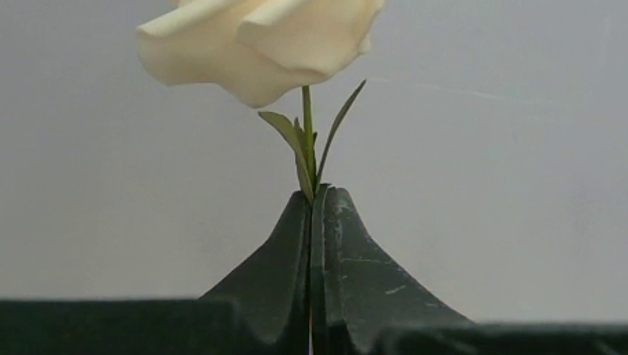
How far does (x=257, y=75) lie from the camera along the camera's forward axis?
114mm

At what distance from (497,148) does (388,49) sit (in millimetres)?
89

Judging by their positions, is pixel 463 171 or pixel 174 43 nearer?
pixel 174 43

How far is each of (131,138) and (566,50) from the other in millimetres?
244

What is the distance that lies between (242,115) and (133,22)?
0.076 m

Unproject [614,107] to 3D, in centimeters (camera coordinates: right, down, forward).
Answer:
(16.4, -3.9, 32.0)

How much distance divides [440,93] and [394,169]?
0.180ft

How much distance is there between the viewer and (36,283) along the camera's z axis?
412 millimetres

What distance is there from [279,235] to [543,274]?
0.318 m

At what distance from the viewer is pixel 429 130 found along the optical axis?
0.334 m

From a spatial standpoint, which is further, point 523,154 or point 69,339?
point 523,154

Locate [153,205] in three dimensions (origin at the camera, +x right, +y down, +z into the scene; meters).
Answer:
(-0.098, 0.016, 0.371)

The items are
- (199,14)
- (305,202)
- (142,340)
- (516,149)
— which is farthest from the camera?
(516,149)

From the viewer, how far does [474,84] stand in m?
0.316

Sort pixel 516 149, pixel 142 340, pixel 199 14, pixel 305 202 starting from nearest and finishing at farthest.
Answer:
pixel 142 340, pixel 199 14, pixel 305 202, pixel 516 149

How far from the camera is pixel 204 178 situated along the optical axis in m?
0.359

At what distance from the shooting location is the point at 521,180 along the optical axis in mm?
349

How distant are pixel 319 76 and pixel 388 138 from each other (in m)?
0.226

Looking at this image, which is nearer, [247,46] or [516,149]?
[247,46]

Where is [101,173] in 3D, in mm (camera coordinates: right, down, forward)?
(-127, -3, 360)

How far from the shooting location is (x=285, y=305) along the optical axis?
80 mm

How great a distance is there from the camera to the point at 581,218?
14.28 inches

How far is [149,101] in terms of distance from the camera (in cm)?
33.1
